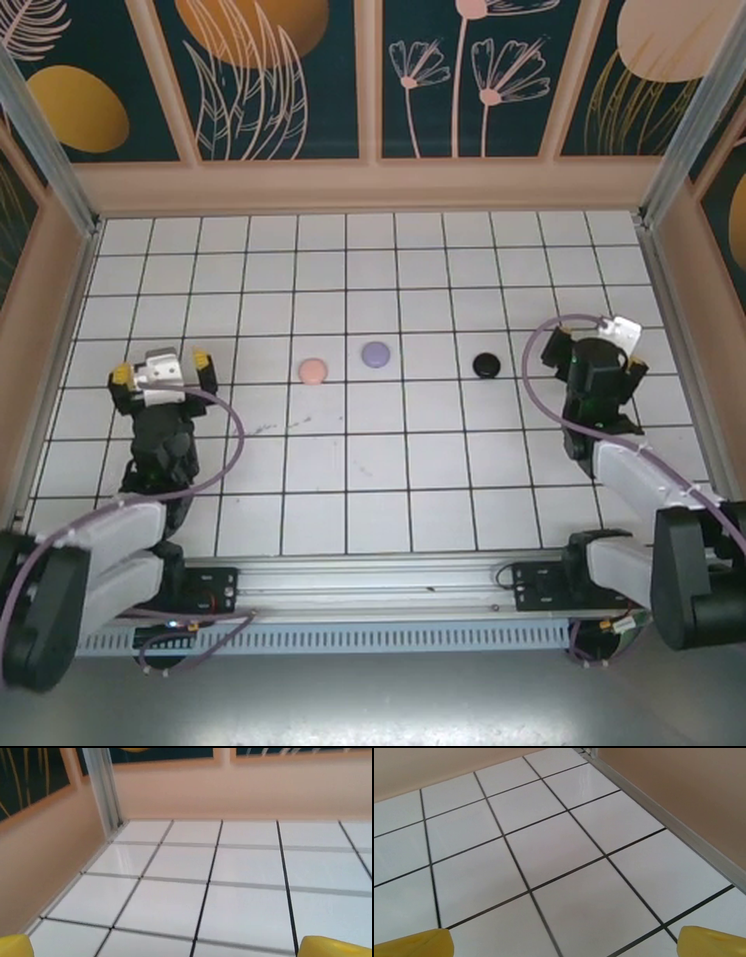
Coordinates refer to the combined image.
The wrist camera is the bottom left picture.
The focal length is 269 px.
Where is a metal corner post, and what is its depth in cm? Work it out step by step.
Location: (98, 761)
Edge pixels: (85, 763), (110, 758)
Size in the image = sqrt((110 - 85)^2 + (763 - 758)^2) = 25 px
True size ≈ 5.5 cm
Depth = focal length * true size / size in the image = 269 * 5.5 / 25 = 59.2 cm
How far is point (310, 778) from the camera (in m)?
0.479
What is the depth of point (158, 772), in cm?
55.8
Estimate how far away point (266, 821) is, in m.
0.499
